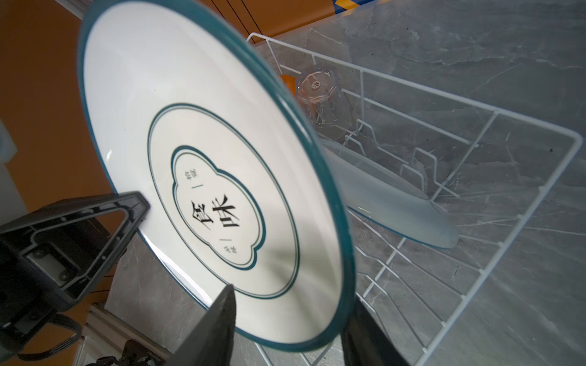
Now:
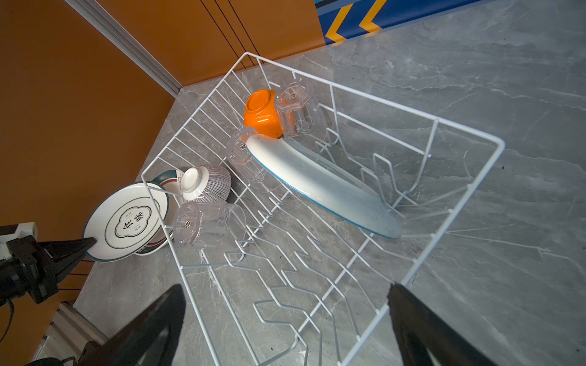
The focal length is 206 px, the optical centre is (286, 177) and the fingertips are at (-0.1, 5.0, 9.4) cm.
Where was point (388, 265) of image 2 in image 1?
[427, 258]
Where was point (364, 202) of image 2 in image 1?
[423, 213]
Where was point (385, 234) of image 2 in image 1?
[450, 247]
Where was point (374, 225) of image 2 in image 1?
[441, 241]
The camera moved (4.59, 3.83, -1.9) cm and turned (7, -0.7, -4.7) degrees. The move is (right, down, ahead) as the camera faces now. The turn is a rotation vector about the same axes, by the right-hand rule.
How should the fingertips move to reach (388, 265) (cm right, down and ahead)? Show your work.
In image 1: (427, 258)
Lens distortion: small
Corrected for the turn = (427, 258) rotated by (-7, 0.7, 4.7) degrees = (431, 302)
Disparity in x = 431 - 388 = 43 px
Pixels from centre = 431 - 286 = 145 px
Depth = (focal length · move right - pixels from centre · move ahead) / disparity = (206 · 4.59 - 145 · (-1.9)) / 43 = (945.54 - (-275.5)) / 43 = 1221.04 / 43 = 28.4 cm
Right of the camera ≈ 14.2 cm
Down from the camera ≈ 11.5 cm
Offset = (right, down, depth) - fingertips = (14.2, 11.5, 28.4) - (-0.1, 5.0, 9.4) = (14.3, 6.5, 19.0) cm
Between the fingers? no
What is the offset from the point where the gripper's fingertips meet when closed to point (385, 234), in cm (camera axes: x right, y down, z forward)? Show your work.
In image 1: (450, 247)
Lens distortion: small
Corrected for the turn = (450, 247) rotated by (-7, 0.7, 4.7) degrees = (456, 292)
Disparity in x = 456 - 385 = 71 px
Pixels from centre = 456 - 286 = 170 px
Depth = (focal length · move right - pixels from centre · move ahead) / disparity = (206 · 4.59 - 170 · (-1.9)) / 71 = (945.54 - (-323)) / 71 = 1268.54 / 71 = 17.9 cm
Right of the camera ≈ 8.7 cm
Down from the camera ≈ 4.7 cm
Offset = (right, down, depth) - fingertips = (8.7, 4.7, 17.9) - (-0.1, 5.0, 9.4) = (8.8, -0.3, 8.5) cm
Between the fingers? no
